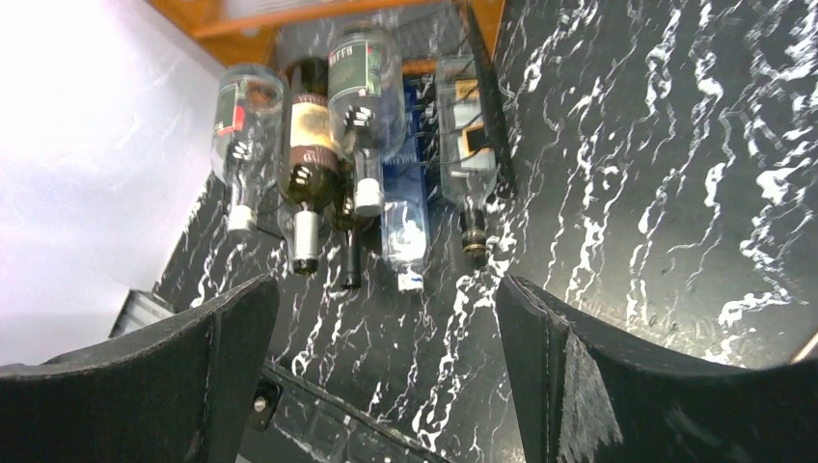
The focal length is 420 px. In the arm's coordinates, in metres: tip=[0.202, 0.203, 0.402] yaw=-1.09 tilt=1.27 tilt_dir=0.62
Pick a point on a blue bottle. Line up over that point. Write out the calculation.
Blue bottle: at (404, 216)
Going straight down, the gripper lands at: (542, 359)
Error right in the image ≈ -0.140 m
Error up in the image ≈ 0.177 m
Image right, in the arm's axes = (cos(yaw), sin(yaw)) = (cos(-1.09), sin(-1.09)) = (0.462, -0.887)
Image up, in the arm's axes = (-sin(yaw), cos(yaw)) = (0.887, 0.462)
Move = error right × image right + error up × image up = -0.140 × (0.462, -0.887) + 0.177 × (0.887, 0.462) = (0.092, 0.206) m
Target = tip + move = (0.202, 0.203) + (0.092, 0.206) = (0.294, 0.409) m
Distance to move = √(0.092² + 0.206²) = 0.226 m
Lined up before moving (within 0.02 m)? 0.226 ≥ 0.02, so no
